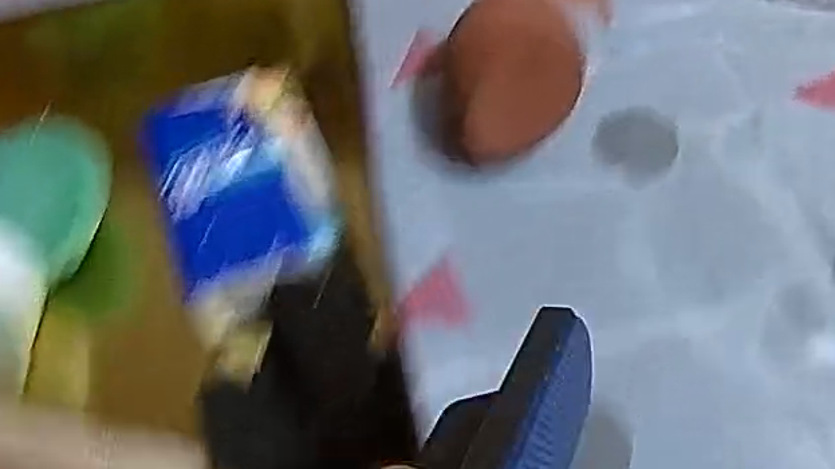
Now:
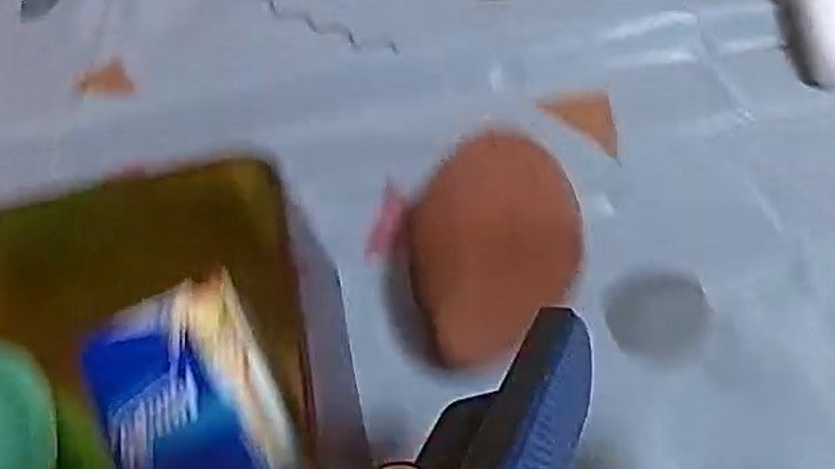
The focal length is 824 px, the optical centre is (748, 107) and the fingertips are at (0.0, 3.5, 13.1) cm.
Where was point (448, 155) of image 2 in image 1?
[472, 4]
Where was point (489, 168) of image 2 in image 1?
[507, 15]
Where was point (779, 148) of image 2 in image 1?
[743, 36]
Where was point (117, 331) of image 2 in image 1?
[180, 104]
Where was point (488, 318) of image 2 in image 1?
[507, 124]
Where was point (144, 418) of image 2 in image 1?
[199, 166]
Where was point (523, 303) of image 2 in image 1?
[533, 121]
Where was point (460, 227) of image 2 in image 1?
[481, 55]
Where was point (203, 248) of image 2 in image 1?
[266, 46]
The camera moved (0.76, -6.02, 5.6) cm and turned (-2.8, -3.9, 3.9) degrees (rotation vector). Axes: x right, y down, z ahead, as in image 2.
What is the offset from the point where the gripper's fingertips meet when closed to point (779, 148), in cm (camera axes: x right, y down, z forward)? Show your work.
Match in image 1: (743, 36)
Lens distortion: small
Without the rotation = (743, 36) rotated by (2.8, 3.9, -3.9) degrees = (793, -6)
Parallax in y = -6 - 148 = -154 px
Pixels from centre = -6 - 107 = -113 px
Depth = (focal length · move down - pixels from centre · move ahead) / parallax = (824 · (-6.02) - (-113) · 5.6) / (-154) = (-4960.48 - (-632.8)) / (-154) = -4327.68 / (-154) = 28.1 cm
Right of the camera = (x - centre x) · depth / focal length = (779 - 748) · 28.1 / 824 = 1.1 cm
Down from the camera = (y - centre y) · depth / focal length = (148 - 107) · 28.1 / 824 = 1.4 cm
Offset = (right, down, depth) - fingertips = (1.1, 1.4, 28.1) - (0.0, 3.5, 13.1) = (1.1, -2.1, 15.0) cm
Between the fingers? no
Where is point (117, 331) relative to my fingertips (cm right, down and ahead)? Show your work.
Match in image 1: (180, 104)
Lens distortion: too large to triangulate
Estimated depth ≈ 16.7 cm
Right of the camera ≈ -16.9 cm
Down from the camera ≈ 6.0 cm
Offset = (right, down, depth) - fingertips = (-16.9, 6.0, 16.7) - (0.0, 3.5, 13.1) = (-16.9, 2.5, 3.6) cm
Between the fingers? no
